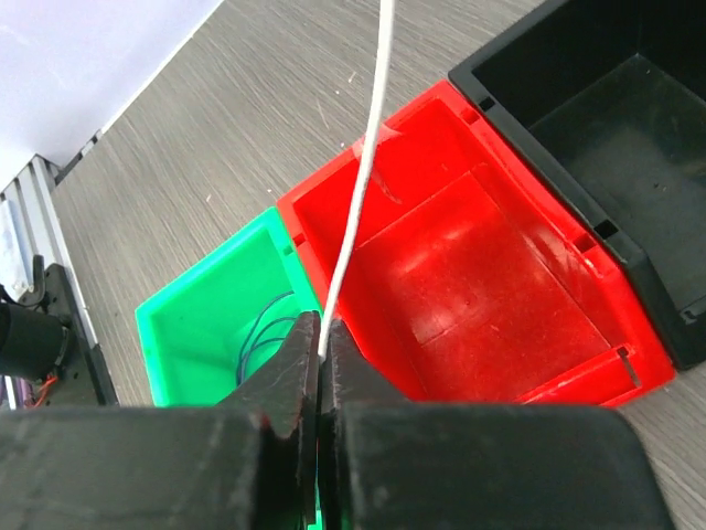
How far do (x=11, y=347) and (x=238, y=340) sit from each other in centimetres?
21.0

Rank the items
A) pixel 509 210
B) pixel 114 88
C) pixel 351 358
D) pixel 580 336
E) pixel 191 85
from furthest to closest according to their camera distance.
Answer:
pixel 114 88 > pixel 191 85 > pixel 509 210 > pixel 580 336 > pixel 351 358

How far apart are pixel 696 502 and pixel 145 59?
0.698 meters

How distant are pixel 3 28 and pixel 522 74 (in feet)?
1.861

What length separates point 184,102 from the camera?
0.508 meters

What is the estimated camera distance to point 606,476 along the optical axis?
0.032 metres

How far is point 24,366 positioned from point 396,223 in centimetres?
34.9

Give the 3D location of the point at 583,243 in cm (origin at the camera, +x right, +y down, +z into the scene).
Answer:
(9.7, -0.9, 20.6)

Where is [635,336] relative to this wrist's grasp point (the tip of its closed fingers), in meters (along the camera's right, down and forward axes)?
(0.129, 0.010, 0.056)

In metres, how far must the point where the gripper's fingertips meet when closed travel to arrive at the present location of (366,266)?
0.186

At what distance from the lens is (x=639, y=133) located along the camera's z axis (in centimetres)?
28.4

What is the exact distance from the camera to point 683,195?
26.3 cm

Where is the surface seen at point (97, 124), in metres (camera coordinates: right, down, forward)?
(-0.350, -0.193, 0.637)

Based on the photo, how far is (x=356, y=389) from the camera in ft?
0.287

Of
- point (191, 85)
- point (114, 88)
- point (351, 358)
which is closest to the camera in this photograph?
point (351, 358)

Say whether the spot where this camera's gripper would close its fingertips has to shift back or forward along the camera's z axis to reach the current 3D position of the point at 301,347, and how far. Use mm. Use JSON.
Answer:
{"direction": "back", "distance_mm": 35}

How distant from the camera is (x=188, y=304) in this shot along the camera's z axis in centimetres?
30.9

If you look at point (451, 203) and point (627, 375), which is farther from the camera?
point (451, 203)

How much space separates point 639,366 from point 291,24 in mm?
425

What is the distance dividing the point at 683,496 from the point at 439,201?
204 millimetres

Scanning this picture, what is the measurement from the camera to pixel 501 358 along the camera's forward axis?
0.275m

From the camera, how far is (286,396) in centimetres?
8.4

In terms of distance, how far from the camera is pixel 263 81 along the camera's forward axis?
46.1 cm

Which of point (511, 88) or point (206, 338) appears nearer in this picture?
point (511, 88)

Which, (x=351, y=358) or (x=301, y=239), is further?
(x=301, y=239)

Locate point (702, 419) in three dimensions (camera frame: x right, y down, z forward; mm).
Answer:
(164, 72, 228)

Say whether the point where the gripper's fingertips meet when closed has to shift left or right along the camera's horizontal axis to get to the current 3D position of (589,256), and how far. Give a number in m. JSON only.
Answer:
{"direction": "right", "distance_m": 0.107}
